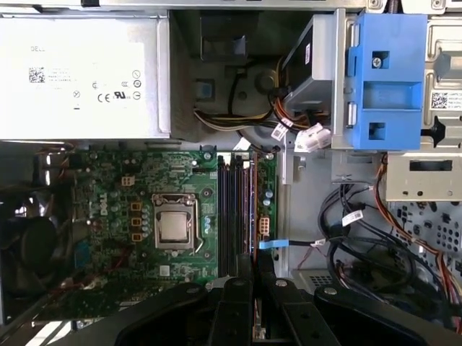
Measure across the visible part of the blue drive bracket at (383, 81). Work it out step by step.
Real size ≈ 4.2 cm
Opposite edges: (353, 80), (423, 83)
Size in pixels = √((423 − 353)² + (83 − 80)²) = 70 px
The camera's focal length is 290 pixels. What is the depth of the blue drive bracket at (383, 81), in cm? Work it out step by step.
Distance from the camera = focal length × real size / size in pixels = 290 × 4.2 / 70 = 17.4 cm
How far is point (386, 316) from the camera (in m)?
0.088
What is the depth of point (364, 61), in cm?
17.2
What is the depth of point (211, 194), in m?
0.336
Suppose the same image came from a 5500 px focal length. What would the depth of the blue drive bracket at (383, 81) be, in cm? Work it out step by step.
Distance from the camera = focal length × real size / size in pixels = 5500 × 4.2 / 70 = 330.0 cm
